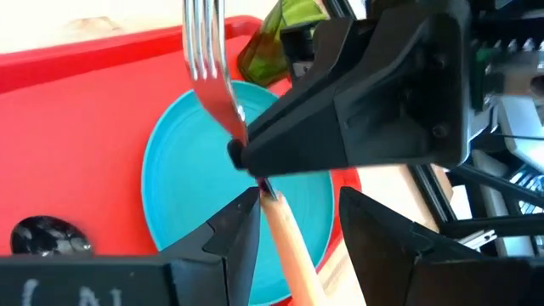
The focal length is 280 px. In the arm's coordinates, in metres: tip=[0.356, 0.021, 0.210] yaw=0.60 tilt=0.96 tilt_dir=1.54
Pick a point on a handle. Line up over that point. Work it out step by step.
Handle: at (297, 266)
Going straight down, the gripper lands at: (155, 235)
Gap right in the picture ~ 0.001 m
Gap up in the picture ~ -0.023 m
Picture right, in the arm's axes = (cos(yaw), sin(yaw)) = (cos(0.60), sin(0.60)) = (0.825, 0.565)
Picture up, in the arm's axes = (-sin(yaw), cos(yaw)) = (-0.565, 0.825)
Move = gap right * picture right + gap up * picture up = 0.001 * (0.825, 0.565) + (-0.023) * (-0.565, 0.825) = (0.014, -0.018) m
New position = tip + move = (0.356, 0.021) + (0.014, -0.018) = (0.370, 0.003) m
Distance to move = sqrt(0.014**2 + (-0.018)**2) = 0.023 m
Already lined up (within 0.02 m)? 0.023 >= 0.02, so no
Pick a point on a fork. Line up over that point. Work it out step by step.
Fork: at (205, 49)
Going straight down, the gripper lands at: (155, 235)
Gap right in the picture ~ -0.054 m (as if seen from straight overhead; perspective puts the point's pixel right of the landing spot)
Gap up in the picture ~ 0.032 m
Picture right, in the arm's axes = (cos(yaw), sin(yaw)) = (cos(0.60), sin(0.60)) = (0.825, 0.565)
Picture up, in the arm's axes = (-sin(yaw), cos(yaw)) = (-0.565, 0.825)
Move = gap right * picture right + gap up * picture up = -0.054 * (0.825, 0.565) + 0.032 * (-0.565, 0.825) = (-0.063, -0.004) m
New position = tip + move = (0.356, 0.021) + (-0.063, -0.004) = (0.293, 0.017) m
Distance to move = sqrt((-0.063)**2 + (-0.004)**2) = 0.063 m
Already lined up (within 0.02 m)? 0.063 >= 0.02, so no
